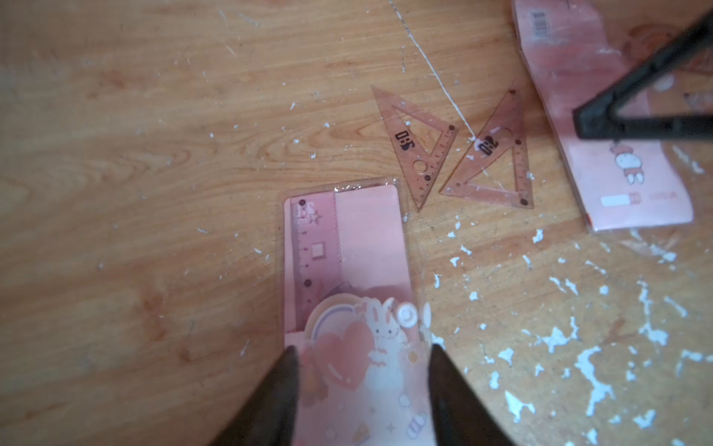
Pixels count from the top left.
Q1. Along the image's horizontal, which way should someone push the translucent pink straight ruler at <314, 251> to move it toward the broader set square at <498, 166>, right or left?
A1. right

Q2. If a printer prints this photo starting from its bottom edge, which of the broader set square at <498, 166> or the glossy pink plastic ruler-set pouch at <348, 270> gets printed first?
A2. the glossy pink plastic ruler-set pouch

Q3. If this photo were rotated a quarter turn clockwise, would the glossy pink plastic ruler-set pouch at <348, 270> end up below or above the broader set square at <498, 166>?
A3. above

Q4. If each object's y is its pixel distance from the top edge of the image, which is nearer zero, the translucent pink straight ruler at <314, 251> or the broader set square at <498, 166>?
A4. the broader set square

